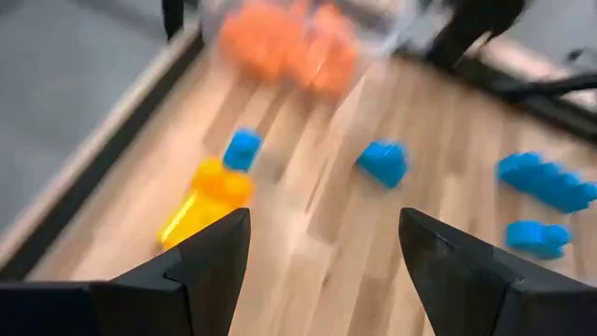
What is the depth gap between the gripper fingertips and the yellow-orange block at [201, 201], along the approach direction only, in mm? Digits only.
184

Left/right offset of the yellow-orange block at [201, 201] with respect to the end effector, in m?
0.112 to the left

